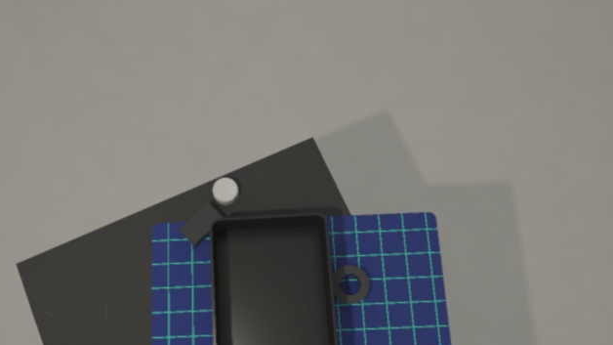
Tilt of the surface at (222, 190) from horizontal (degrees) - 0°
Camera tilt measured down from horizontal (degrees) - 74°
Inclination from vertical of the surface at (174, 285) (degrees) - 90°
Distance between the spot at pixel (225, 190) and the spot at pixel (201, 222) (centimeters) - 6.3 cm
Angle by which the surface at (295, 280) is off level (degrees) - 0°
